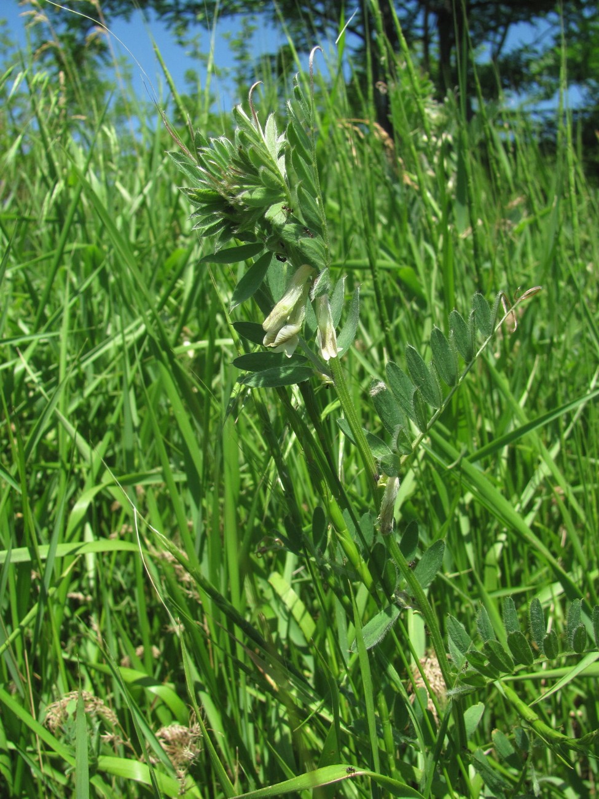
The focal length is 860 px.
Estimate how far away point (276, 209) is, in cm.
17.7
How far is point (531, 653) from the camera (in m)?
0.201
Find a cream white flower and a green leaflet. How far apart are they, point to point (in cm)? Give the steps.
Cream white flower: at (288, 314), depth: about 18.2 cm
Green leaflet: at (378, 627), depth: about 20.1 cm
Gap in the image plane: about 7.4 cm
Depth gap = 20.1 - 18.2 = 1.9 cm
Straight-line distance = sqrt(gap in the image plane^2 + depth gap^2) = sqrt(7.4^2 + 1.9^2) = 7.6 cm
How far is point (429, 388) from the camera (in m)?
0.207
